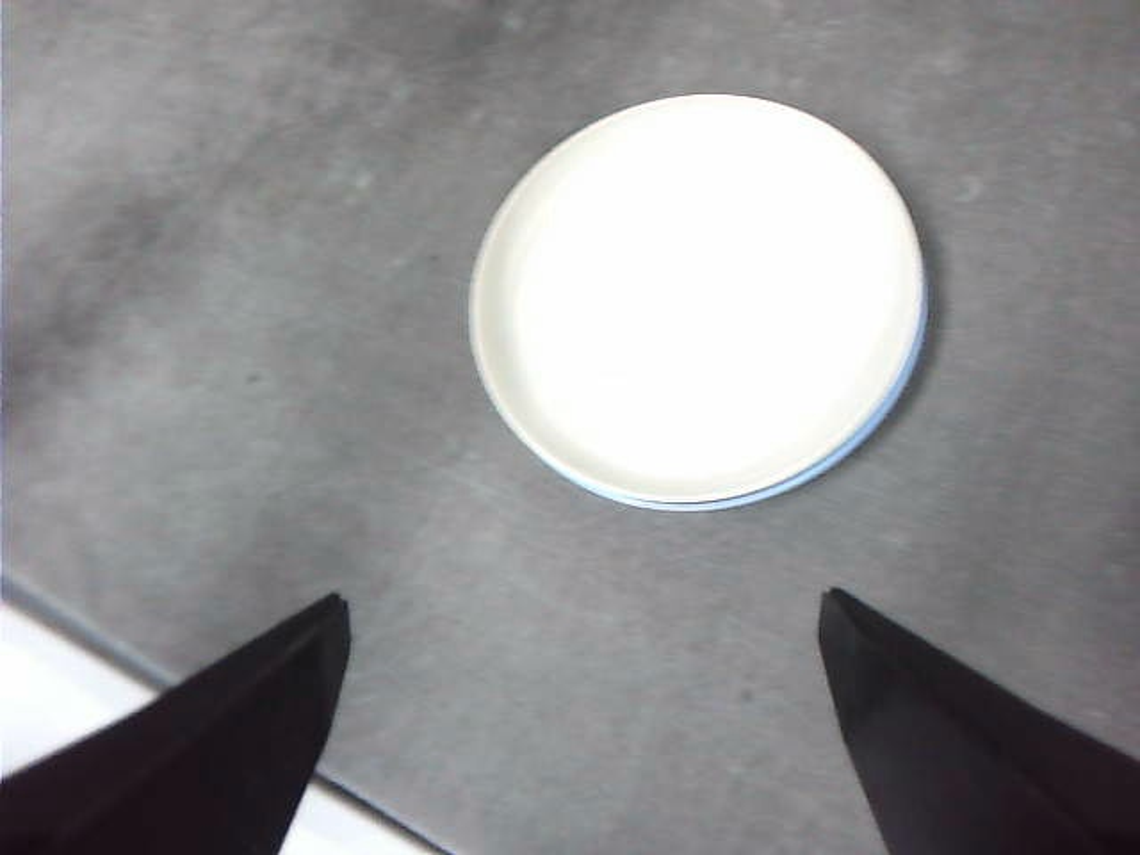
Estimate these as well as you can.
Please give distance of the white strip seen at <70, 715> from the white plate seen at <693, 296>. Give it in cm.
approx. 37.4 cm

What depth would a depth sensor at the camera report for the white plate seen at <693, 296> (cm)?
approx. 39.8 cm

The blue plate seen at <889, 401> — depth (cm)?
approx. 34.1 cm

how wide the white plate seen at <693, 296> is (cm)?
approx. 21.6 cm

